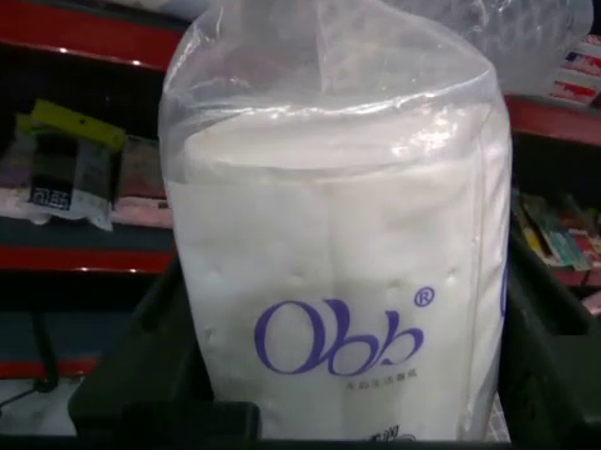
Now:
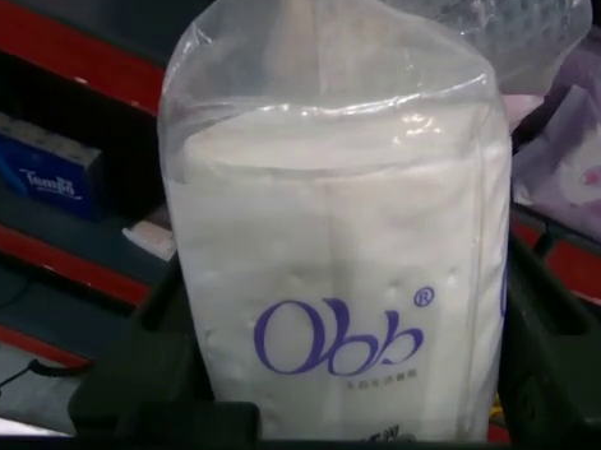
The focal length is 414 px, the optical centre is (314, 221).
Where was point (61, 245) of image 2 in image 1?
out of view
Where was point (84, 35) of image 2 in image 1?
out of view
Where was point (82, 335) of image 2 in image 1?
out of view
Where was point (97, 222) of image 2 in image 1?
out of view
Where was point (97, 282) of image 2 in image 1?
out of view
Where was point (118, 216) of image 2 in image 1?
out of view
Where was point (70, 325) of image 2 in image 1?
out of view
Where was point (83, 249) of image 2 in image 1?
out of view
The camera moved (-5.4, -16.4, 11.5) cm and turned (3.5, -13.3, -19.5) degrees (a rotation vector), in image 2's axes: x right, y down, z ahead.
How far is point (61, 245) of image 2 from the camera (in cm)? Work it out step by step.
In image 1: out of view, so can't triangulate
Depth by eye ~ 65.3 cm
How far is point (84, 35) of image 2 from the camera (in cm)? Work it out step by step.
In image 1: out of view, so can't triangulate
Depth by eye ~ 31.6 cm
